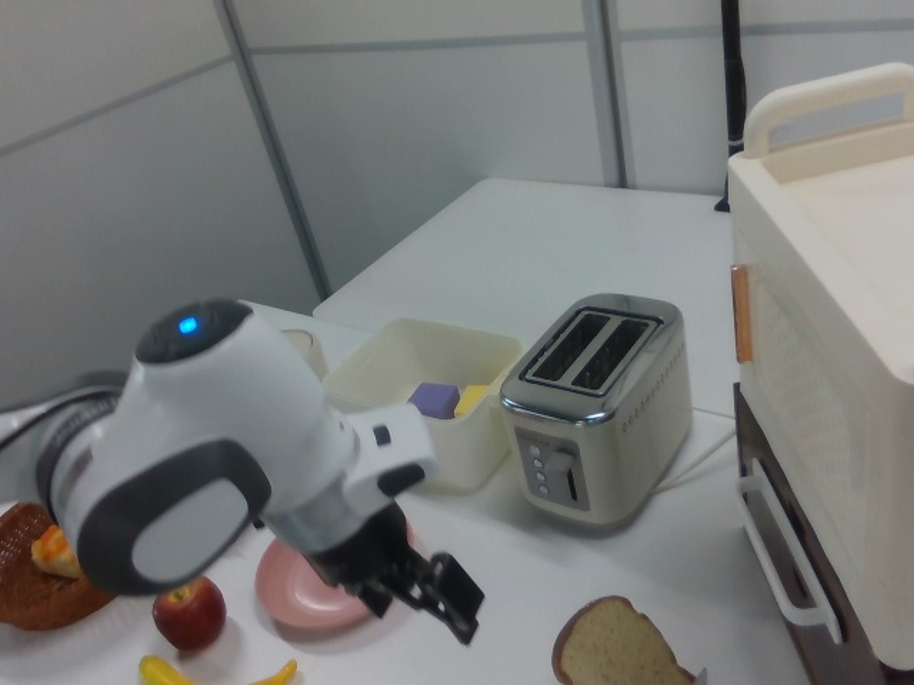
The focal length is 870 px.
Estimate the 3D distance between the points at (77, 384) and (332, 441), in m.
0.181
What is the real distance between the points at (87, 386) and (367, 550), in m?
0.223
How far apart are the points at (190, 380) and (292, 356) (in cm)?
7.0
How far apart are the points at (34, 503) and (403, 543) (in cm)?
25.3
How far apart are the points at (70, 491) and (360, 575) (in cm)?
21.1
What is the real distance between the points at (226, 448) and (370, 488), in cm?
11.2
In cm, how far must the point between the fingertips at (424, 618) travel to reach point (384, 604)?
4.3
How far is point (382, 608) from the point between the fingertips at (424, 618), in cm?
4.4
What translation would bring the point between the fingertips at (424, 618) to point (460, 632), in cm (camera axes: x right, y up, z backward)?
3.0, 0.3, 4.4
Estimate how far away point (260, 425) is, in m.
0.522
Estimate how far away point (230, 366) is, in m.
0.501
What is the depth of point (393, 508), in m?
0.637
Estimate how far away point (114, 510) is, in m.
0.487
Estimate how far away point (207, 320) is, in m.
0.519
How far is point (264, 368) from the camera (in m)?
0.516
